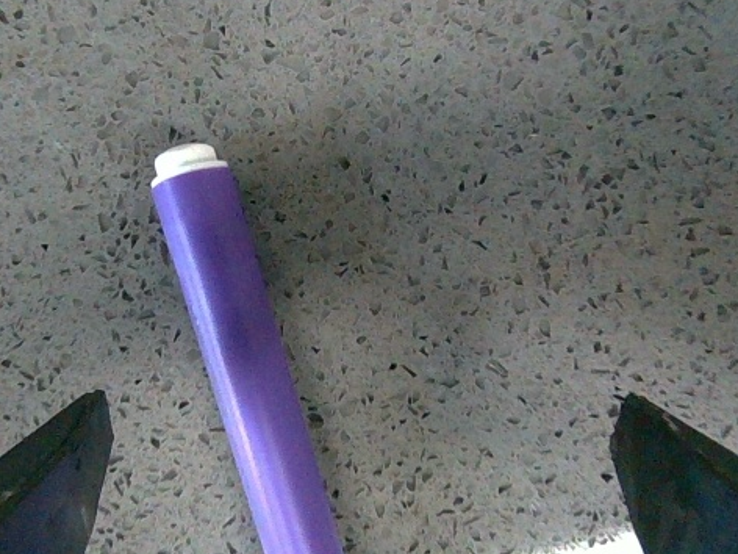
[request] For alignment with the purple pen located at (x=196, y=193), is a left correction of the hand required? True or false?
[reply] True.
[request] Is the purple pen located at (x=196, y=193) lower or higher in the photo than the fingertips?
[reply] Higher.
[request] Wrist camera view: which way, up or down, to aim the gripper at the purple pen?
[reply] up
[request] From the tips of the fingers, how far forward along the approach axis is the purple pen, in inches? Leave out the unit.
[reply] 1
